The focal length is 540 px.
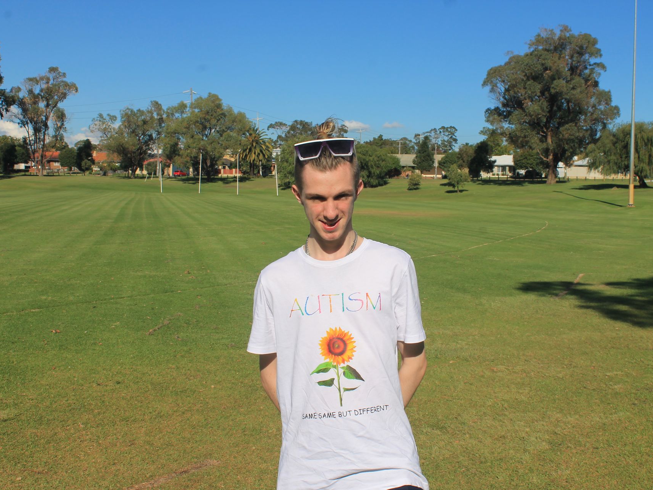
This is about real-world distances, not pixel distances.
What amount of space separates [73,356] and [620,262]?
13201mm

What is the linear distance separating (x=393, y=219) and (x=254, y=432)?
22826 millimetres

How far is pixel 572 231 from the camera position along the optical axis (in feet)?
72.5

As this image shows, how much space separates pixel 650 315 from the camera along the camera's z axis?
8613 millimetres

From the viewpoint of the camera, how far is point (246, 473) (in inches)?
159

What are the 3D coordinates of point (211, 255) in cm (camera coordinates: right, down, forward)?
(-310, 27, 1464)

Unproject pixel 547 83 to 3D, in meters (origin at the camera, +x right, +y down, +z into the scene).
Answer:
(24.73, -18.05, 59.76)

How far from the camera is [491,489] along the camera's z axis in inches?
149

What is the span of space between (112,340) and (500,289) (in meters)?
7.24

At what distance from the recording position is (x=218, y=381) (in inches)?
230

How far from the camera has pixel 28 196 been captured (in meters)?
45.4

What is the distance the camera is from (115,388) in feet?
18.2

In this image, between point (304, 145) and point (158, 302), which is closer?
point (304, 145)

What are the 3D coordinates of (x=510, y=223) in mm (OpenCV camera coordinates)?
(8690, -1003, 25305)

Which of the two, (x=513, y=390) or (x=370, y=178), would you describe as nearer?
(x=513, y=390)

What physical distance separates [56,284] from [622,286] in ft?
37.0

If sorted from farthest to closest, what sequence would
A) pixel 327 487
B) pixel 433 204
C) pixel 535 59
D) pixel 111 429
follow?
pixel 535 59, pixel 433 204, pixel 111 429, pixel 327 487

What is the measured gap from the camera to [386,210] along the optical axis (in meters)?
33.5

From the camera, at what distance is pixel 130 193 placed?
181ft

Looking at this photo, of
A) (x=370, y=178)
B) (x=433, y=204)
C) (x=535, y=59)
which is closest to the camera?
(x=433, y=204)

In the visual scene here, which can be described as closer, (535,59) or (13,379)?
(13,379)

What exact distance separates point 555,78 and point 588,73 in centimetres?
460

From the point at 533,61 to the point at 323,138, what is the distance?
65.0m
